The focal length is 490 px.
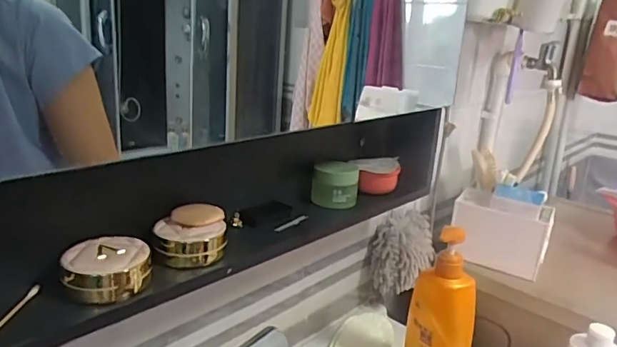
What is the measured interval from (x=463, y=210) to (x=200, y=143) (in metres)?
2.04

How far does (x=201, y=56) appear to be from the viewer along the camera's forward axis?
2.48m

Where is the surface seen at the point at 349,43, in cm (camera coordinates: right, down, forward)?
(17.1, -54.4, 202.8)

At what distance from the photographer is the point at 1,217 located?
1.445 ft

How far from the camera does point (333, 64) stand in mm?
2158

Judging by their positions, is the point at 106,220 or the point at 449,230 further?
the point at 449,230

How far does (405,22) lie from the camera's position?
6.995ft

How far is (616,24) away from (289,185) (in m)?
1.03

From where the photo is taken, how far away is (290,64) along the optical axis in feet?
7.84

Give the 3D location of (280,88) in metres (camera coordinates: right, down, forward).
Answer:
(-0.147, -0.444, 2.533)

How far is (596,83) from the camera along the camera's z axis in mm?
1233

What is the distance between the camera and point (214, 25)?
238.6cm

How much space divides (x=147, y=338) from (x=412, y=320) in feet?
1.23

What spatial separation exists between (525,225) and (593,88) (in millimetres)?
629

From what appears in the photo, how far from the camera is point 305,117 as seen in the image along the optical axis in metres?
2.51

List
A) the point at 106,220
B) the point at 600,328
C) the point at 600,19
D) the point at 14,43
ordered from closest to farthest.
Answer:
1. the point at 106,220
2. the point at 600,328
3. the point at 14,43
4. the point at 600,19

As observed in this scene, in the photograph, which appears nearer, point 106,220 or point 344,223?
point 106,220

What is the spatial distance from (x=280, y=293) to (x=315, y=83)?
5.602 feet

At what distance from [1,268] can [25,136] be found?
0.31 metres

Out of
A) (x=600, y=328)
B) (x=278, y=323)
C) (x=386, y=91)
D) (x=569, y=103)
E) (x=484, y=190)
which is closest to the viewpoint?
(x=600, y=328)

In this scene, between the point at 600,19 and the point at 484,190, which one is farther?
the point at 600,19

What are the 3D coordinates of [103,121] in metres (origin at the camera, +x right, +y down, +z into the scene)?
(-0.314, -0.081, 0.746)

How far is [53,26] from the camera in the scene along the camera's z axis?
0.67 meters
